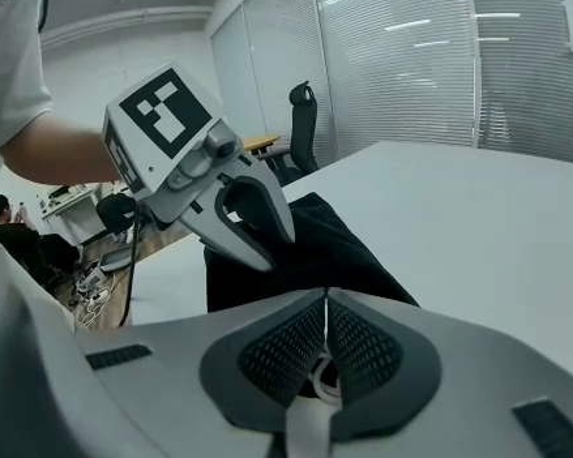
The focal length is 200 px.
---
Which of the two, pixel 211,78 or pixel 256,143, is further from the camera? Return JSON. {"estimate": "pixel 211,78"}
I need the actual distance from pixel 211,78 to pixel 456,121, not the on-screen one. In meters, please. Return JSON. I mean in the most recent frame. {"estimate_m": 3.19}
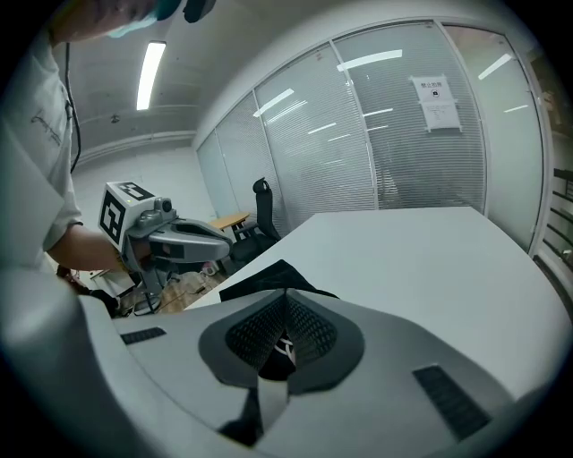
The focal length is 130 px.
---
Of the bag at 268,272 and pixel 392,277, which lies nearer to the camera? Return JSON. {"estimate": "pixel 392,277"}
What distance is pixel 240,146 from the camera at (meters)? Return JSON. {"estimate_m": 1.73}
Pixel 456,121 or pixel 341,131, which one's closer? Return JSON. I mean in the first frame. {"estimate": "pixel 456,121"}
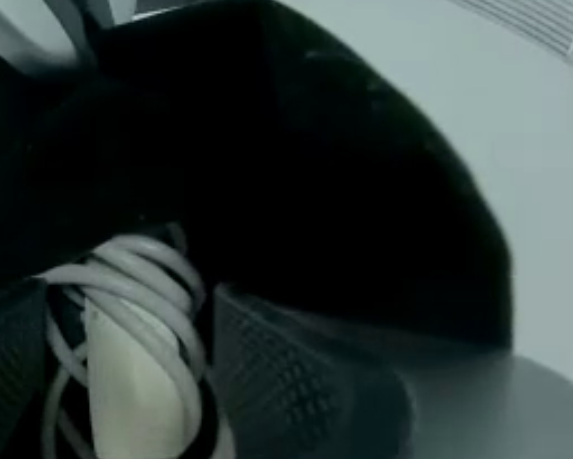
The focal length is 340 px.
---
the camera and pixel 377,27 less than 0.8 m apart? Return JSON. {"estimate": true}
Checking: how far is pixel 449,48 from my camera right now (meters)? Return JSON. {"estimate_m": 0.43}
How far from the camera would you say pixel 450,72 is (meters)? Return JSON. {"estimate_m": 0.38}
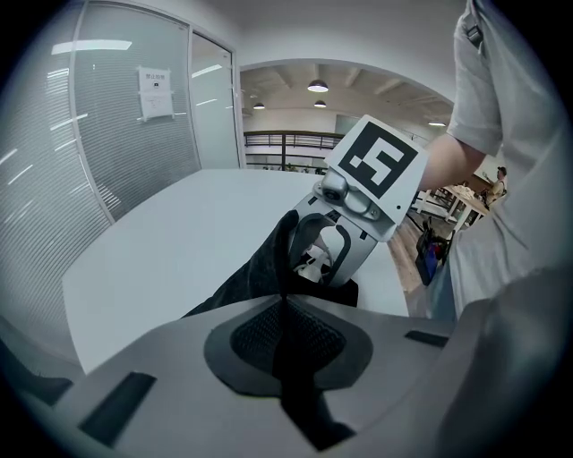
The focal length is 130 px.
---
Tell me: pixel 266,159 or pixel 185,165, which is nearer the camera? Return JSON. {"estimate": "pixel 185,165"}
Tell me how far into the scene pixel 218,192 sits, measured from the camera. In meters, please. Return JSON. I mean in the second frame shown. {"estimate_m": 2.50}
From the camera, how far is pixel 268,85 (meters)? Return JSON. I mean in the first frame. {"estimate_m": 1.74}
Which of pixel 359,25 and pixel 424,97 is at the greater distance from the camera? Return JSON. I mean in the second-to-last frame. {"estimate": "pixel 359,25"}
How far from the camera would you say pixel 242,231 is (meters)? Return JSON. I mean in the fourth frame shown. {"estimate_m": 0.33}
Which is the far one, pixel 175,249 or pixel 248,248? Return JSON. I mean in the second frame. {"estimate": "pixel 248,248"}
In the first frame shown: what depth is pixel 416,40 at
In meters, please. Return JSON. {"estimate_m": 0.63}
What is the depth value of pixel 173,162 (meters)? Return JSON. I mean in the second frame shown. {"estimate_m": 2.24}
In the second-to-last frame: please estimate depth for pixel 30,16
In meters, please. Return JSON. {"estimate_m": 0.06}
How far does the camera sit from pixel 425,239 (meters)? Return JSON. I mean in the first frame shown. {"estimate_m": 0.25}
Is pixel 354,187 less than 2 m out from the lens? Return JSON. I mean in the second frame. {"estimate": true}
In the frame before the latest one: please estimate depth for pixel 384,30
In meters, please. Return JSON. {"estimate_m": 0.42}
